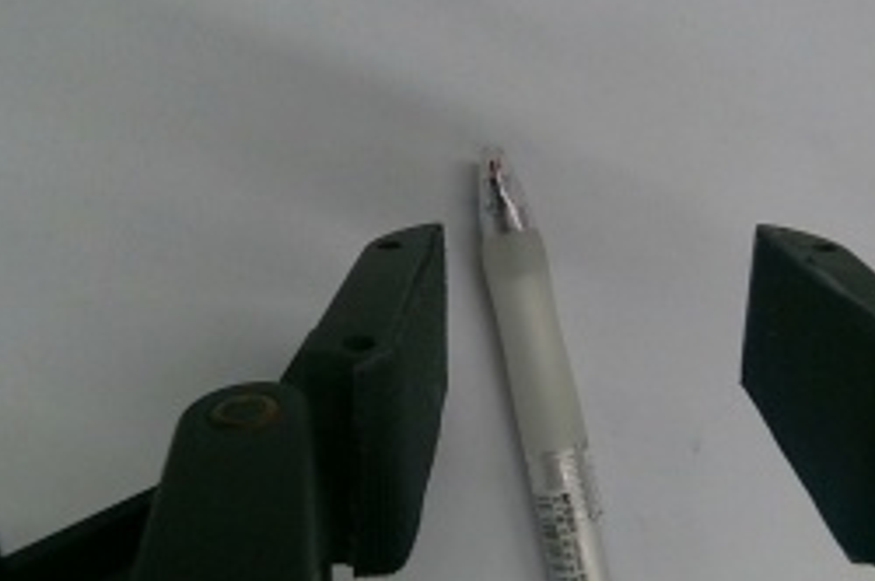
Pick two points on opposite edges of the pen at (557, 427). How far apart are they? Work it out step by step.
True size ≈ 1.1 cm
Endpoints: (520, 437), (581, 422)
Apparent size = √((581 − 520)² + (437 − 422)²) = 63 px
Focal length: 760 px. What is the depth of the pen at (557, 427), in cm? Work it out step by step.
Distance from the camera = focal length × true size ÷ apparent size = 760 × 1.1 ÷ 63 = 13.3 cm
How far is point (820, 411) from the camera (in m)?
0.090
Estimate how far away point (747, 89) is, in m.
0.174
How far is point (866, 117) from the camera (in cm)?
19.1
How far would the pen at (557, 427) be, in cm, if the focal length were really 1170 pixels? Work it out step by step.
Distance from the camera = focal length × true size ÷ apparent size = 1170 × 1.1 ÷ 63 = 20.4 cm
